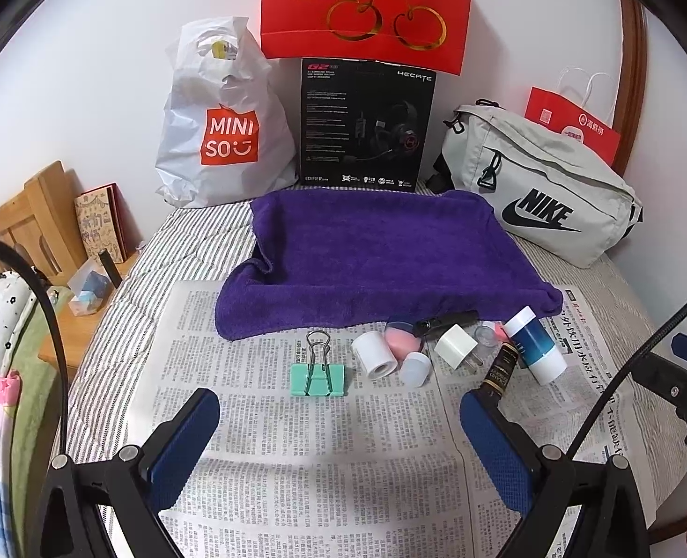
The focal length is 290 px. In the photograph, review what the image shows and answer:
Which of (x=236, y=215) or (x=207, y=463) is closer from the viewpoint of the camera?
(x=207, y=463)

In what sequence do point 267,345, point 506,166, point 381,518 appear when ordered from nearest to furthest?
point 381,518
point 267,345
point 506,166

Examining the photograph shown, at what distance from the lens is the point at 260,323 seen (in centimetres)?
25.6

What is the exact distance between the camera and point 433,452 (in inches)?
7.04

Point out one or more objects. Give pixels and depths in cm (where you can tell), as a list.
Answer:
- newspaper (297, 474): 16.1 cm
- plain white wall (87, 77)
- wooden headboard (26, 217)

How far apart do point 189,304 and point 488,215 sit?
42.5 centimetres

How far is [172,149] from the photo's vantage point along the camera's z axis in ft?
1.193

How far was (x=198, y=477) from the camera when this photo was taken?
0.150 metres

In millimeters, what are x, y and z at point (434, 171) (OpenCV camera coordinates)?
(194, -236, 569)

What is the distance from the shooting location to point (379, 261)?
0.340 m

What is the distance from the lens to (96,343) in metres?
0.229

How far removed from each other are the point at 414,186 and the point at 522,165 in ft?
0.671

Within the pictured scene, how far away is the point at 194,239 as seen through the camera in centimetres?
37.3

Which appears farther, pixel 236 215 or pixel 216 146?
pixel 236 215

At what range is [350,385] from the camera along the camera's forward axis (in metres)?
0.226

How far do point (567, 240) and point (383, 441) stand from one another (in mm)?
443

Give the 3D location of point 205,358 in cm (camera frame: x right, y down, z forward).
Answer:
(-12.6, 7.0, 23.3)

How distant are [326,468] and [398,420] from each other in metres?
0.068
